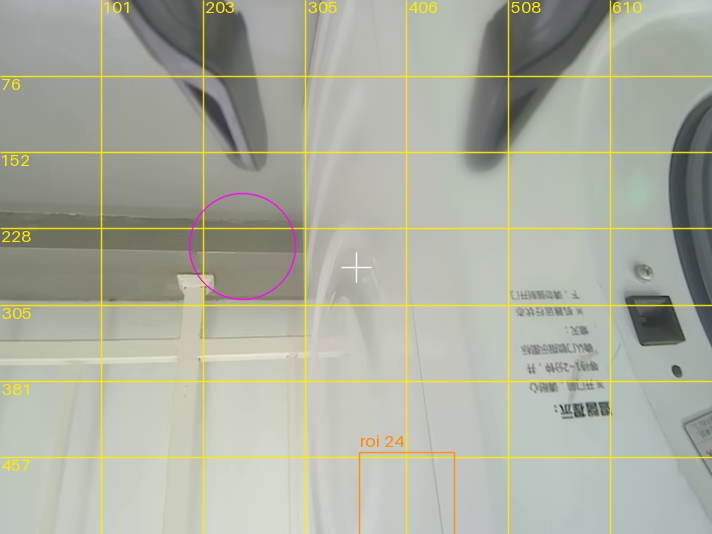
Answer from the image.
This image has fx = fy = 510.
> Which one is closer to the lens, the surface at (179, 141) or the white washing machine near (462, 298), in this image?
white washing machine near (462, 298)
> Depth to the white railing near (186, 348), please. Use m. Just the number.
0.947
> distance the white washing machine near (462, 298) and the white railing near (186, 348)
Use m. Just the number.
0.858
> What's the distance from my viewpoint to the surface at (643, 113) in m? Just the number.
0.266
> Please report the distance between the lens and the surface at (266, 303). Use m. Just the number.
1.092
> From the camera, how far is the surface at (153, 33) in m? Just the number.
0.068
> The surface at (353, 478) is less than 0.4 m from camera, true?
yes
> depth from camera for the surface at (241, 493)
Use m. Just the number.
0.918
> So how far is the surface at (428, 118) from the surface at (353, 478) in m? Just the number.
0.224
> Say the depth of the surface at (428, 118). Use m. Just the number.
0.208
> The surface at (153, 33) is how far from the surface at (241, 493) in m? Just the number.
0.969
